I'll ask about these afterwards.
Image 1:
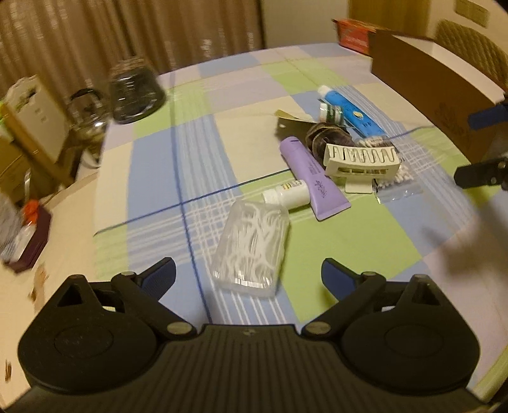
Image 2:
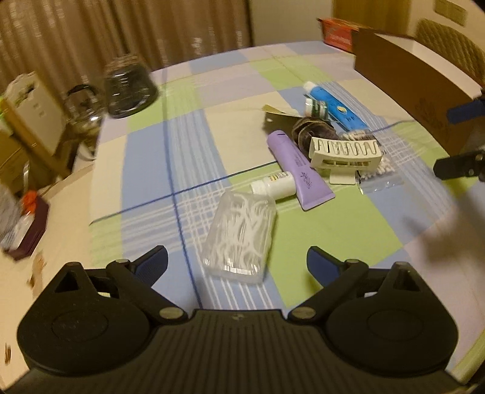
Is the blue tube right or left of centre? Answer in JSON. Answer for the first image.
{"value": "right"}
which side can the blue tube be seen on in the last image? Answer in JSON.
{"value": "right"}
